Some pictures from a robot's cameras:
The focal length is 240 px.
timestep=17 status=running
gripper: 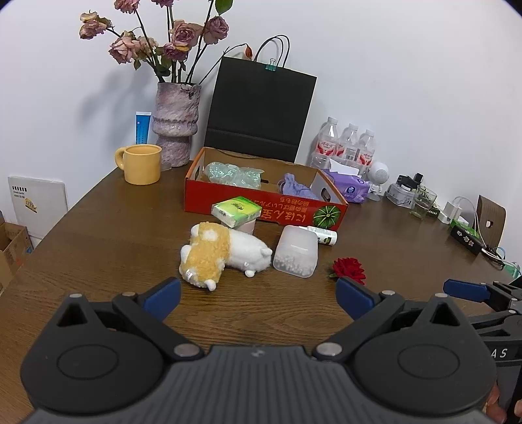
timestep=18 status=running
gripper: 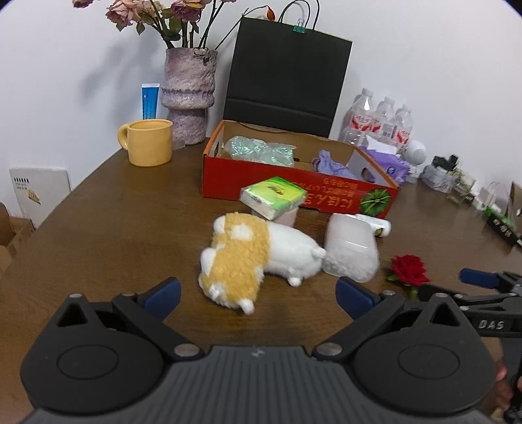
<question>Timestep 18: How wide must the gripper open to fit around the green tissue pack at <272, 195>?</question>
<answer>approximately 65 millimeters</answer>
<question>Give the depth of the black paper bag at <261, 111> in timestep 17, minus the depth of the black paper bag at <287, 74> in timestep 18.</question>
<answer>126 millimeters</answer>
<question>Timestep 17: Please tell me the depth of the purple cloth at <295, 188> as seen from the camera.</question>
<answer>approximately 630 millimeters</answer>
